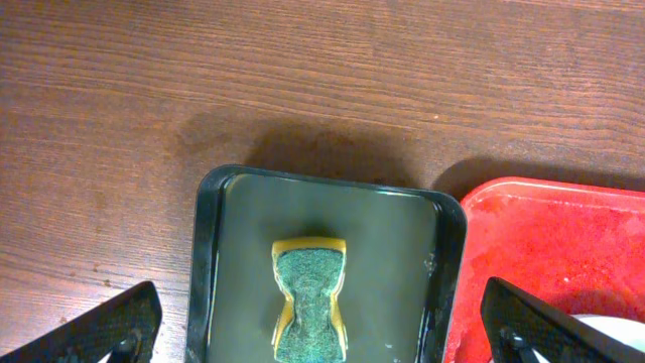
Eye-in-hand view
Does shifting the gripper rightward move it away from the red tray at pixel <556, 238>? no
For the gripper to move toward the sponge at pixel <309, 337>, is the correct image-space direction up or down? down
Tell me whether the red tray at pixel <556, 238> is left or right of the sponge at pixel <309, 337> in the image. right
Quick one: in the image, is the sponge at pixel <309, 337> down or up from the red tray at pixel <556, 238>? down
